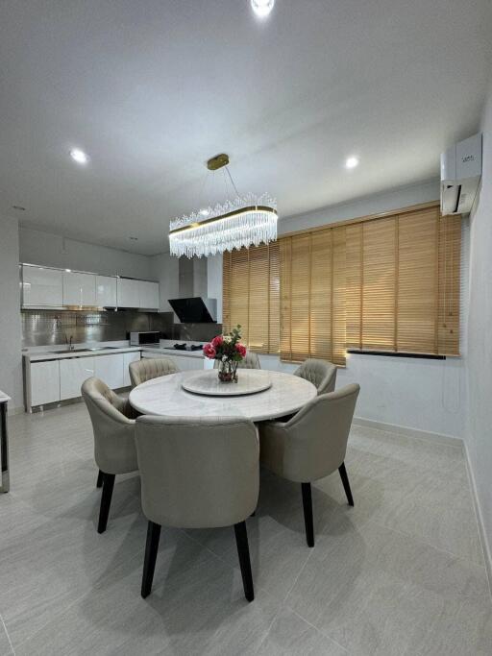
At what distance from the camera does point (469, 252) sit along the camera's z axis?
2684 millimetres

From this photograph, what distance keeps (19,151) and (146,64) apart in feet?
4.93

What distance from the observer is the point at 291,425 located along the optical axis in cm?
167

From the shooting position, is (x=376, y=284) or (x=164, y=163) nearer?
(x=164, y=163)

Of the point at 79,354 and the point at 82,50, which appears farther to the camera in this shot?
the point at 79,354

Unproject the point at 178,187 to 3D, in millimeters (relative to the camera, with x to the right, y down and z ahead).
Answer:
(-695, -1439, 2979)

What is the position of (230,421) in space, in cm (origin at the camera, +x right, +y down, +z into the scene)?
(-6, 38, 119)

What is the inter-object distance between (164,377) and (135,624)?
1672mm

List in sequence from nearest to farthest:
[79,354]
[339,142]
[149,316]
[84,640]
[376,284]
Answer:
[84,640] < [339,142] < [376,284] < [79,354] < [149,316]

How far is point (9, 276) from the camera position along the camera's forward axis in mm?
3848

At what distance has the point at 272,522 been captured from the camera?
187 centimetres

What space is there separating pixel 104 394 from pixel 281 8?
2338mm

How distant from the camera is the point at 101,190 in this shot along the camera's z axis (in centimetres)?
306

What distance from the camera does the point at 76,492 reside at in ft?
7.22

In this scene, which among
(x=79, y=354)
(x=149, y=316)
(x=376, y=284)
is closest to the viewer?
(x=376, y=284)

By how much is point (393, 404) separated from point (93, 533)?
3006 millimetres

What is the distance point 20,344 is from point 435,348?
5153mm

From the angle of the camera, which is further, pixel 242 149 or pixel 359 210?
pixel 359 210

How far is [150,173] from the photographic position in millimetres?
2684

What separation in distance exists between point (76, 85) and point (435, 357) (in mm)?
3627

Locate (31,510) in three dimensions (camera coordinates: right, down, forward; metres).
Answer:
(-1.47, 1.25, 1.98)

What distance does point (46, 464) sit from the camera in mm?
2617

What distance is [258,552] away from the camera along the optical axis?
1.61 metres
